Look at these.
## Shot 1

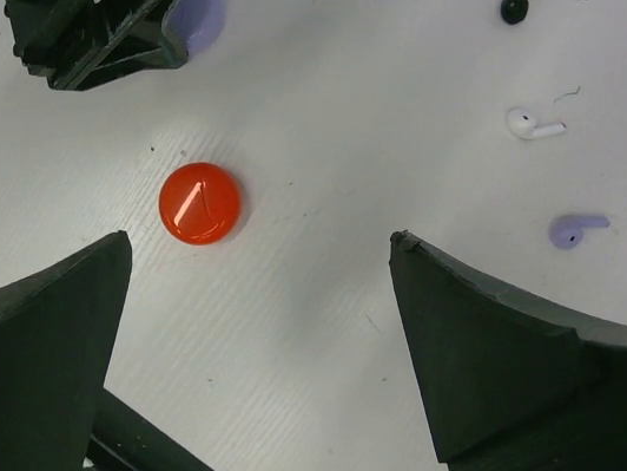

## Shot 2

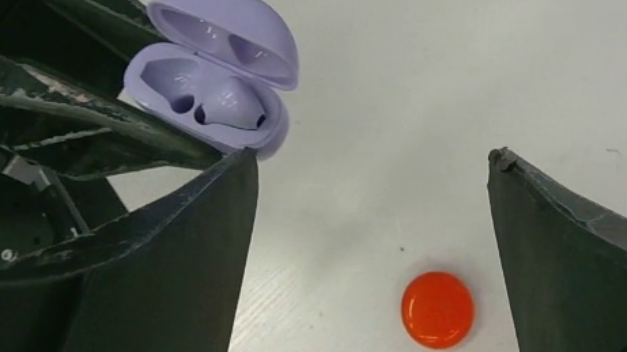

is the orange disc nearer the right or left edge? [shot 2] right
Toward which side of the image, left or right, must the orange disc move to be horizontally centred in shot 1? right
